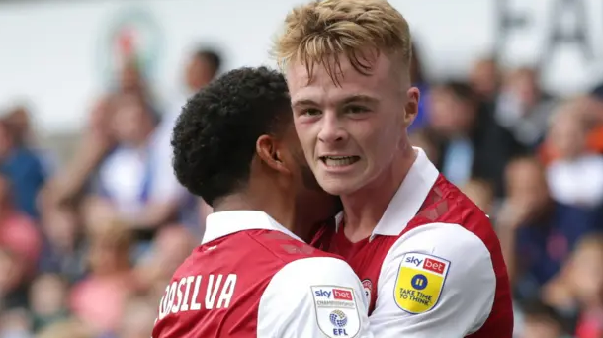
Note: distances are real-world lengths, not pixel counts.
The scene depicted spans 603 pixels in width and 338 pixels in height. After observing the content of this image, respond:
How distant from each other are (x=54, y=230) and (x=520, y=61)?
12.5 feet

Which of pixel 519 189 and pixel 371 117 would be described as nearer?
pixel 371 117

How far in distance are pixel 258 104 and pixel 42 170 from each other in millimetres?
10782

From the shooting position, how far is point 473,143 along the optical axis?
12.3m

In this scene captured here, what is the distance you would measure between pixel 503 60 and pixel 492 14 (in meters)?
0.46

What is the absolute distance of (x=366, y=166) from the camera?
570 centimetres

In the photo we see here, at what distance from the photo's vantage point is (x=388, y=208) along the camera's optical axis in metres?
5.87

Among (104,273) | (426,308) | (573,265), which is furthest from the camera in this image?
(104,273)

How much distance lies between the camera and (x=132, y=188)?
47.3 feet

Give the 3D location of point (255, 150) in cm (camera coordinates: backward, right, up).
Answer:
(-583, -13, 5)

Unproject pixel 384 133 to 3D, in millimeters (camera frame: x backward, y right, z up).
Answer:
(-5679, 220, 94)

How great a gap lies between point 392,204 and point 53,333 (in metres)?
5.88

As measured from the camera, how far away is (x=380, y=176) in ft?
19.3

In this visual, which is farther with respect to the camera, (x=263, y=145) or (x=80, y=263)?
(x=80, y=263)

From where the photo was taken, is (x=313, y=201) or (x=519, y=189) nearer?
(x=313, y=201)

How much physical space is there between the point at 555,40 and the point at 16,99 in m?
5.60

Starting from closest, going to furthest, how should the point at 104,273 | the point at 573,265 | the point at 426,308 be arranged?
1. the point at 426,308
2. the point at 573,265
3. the point at 104,273

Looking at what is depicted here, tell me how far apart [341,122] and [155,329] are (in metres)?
0.85

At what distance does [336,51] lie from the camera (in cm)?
554

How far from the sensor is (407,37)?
5.71 m

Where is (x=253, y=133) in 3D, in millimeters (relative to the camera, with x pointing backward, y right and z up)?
(-5824, -131, 96)

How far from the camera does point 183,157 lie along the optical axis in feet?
19.2

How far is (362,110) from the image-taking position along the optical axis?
562 centimetres
